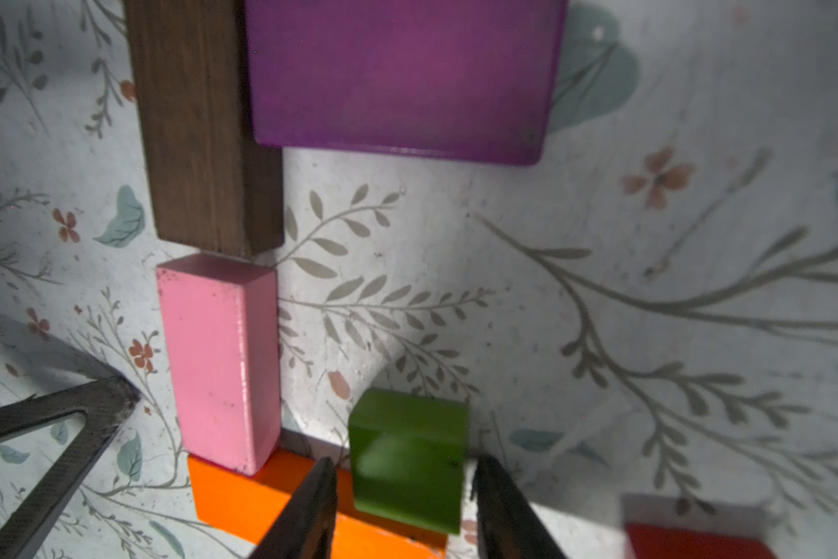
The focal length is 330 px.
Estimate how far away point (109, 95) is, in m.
0.10
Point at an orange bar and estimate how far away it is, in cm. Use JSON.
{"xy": [384, 552], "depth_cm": 9.7}
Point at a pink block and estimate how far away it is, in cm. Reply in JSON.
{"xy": [218, 294], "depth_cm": 8.6}
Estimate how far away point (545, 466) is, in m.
0.09
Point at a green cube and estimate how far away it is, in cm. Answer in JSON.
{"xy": [407, 432], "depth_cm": 8.1}
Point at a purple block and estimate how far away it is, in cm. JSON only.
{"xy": [426, 78], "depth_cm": 5.8}
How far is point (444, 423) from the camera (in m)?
0.08
